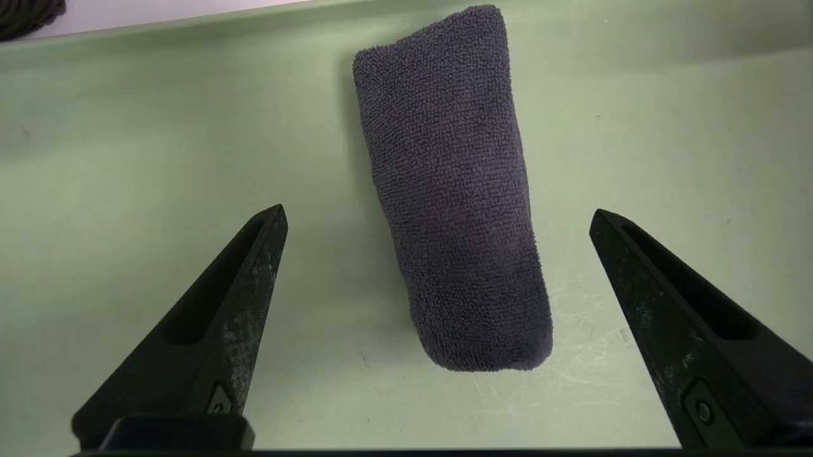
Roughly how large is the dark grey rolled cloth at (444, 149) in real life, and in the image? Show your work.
Physical size ≈ 11.5 cm
Endpoints: (425, 27), (480, 371)
Size in the image = sqrt((480 - 425)^2 + (371 - 27)^2) = 348 px
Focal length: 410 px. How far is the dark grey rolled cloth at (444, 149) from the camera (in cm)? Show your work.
Distance from the camera = focal length * physical size / size in the image = 410 * 11.5 / 348 = 13.5 cm
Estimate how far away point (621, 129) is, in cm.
18.0
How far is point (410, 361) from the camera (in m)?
0.17
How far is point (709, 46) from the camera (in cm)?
18.2
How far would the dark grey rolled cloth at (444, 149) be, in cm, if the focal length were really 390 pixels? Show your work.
Distance from the camera = focal length * physical size / size in the image = 390 * 11.5 / 348 = 12.9 cm
